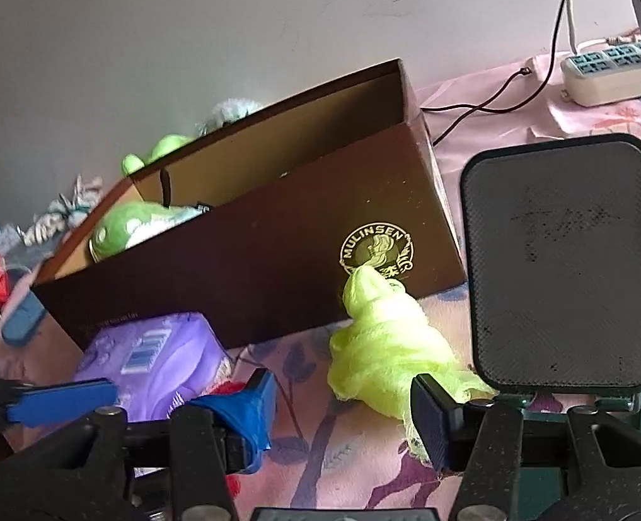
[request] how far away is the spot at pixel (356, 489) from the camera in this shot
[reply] I'd say 21 cm.
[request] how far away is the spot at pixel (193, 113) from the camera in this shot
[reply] I'd say 79 cm.
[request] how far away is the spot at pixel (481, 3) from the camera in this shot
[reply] I'd say 57 cm.
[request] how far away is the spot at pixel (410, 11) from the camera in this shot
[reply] I'd say 61 cm.
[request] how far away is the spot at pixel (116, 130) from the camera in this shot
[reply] I'd say 85 cm.
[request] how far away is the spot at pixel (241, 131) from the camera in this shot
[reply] I'd say 46 cm.
